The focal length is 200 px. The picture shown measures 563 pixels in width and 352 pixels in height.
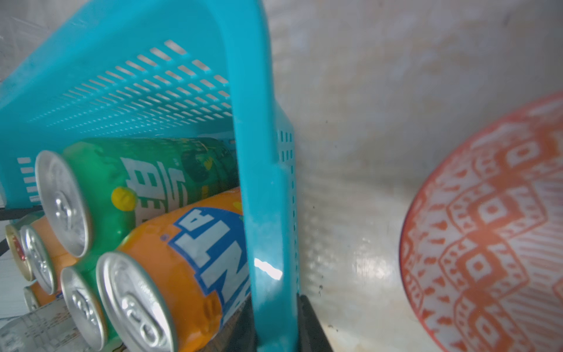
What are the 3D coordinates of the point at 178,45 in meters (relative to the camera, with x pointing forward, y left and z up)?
(0.078, 0.040, 0.052)

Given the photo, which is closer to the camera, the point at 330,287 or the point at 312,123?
the point at 312,123

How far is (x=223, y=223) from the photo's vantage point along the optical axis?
0.342ft

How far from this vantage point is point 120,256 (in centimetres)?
7.9

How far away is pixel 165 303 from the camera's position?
75mm

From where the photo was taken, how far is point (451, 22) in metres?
0.102

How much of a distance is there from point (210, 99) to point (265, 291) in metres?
0.115

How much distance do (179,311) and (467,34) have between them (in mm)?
180

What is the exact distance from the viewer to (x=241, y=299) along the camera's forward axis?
0.101m

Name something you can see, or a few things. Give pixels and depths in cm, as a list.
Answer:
- orange patterned bowl [487,228]: 10.4 cm

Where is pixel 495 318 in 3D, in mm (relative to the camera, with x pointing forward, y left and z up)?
(104, -115, -65)

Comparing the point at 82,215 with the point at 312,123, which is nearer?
the point at 82,215

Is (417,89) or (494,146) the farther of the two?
(417,89)

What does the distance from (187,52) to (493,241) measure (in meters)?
0.173

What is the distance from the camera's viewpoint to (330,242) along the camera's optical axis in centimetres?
16.1

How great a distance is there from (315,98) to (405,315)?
0.162 metres

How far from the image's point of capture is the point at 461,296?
0.107m

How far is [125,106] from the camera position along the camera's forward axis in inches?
5.68
